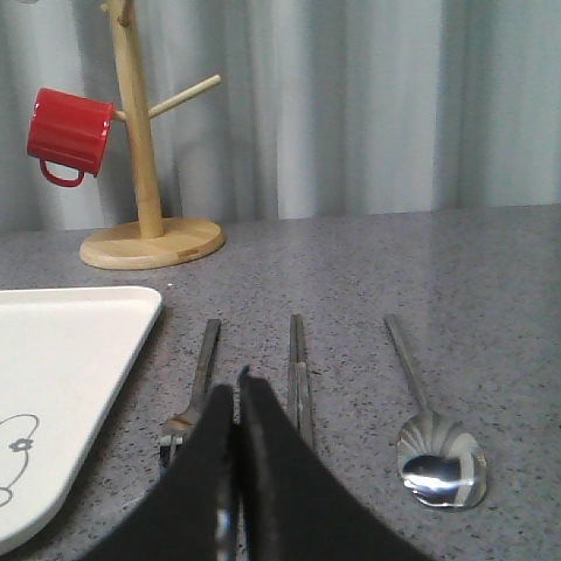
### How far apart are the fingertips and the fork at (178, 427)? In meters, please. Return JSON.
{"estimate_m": 0.171}

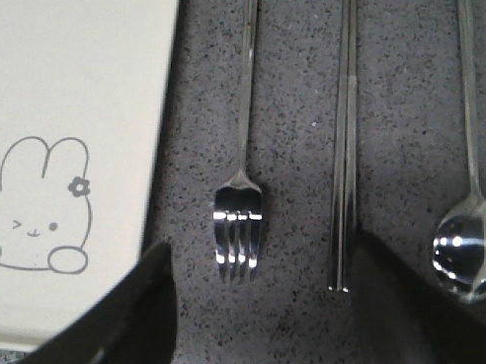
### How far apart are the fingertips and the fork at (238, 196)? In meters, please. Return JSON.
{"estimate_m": 0.132}

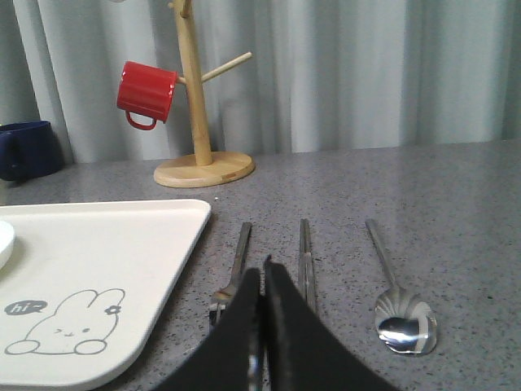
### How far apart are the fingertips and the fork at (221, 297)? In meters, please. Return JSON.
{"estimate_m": 0.164}

